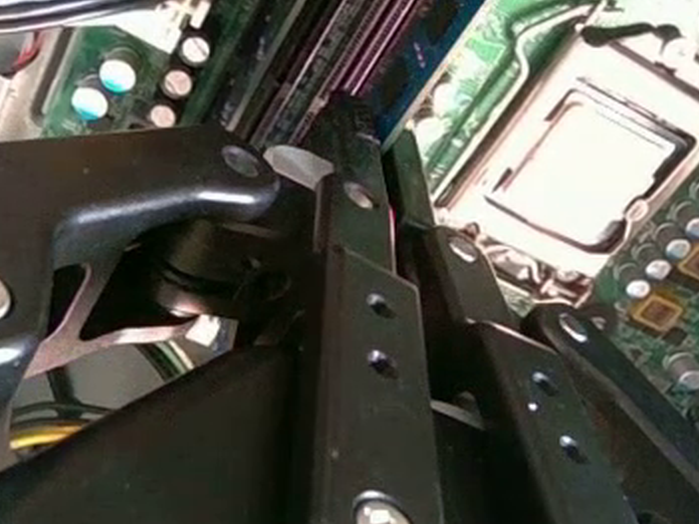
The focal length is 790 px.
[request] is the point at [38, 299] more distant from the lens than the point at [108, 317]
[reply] No.
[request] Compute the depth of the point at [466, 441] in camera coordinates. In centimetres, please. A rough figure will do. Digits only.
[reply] 9
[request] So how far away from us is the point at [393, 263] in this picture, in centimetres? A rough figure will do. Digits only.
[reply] 12
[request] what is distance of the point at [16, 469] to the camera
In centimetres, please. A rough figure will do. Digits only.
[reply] 7
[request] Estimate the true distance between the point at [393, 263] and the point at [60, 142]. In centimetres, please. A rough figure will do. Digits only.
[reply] 5
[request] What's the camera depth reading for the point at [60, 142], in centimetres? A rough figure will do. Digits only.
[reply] 10
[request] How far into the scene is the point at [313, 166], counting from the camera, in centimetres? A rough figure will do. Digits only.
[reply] 14
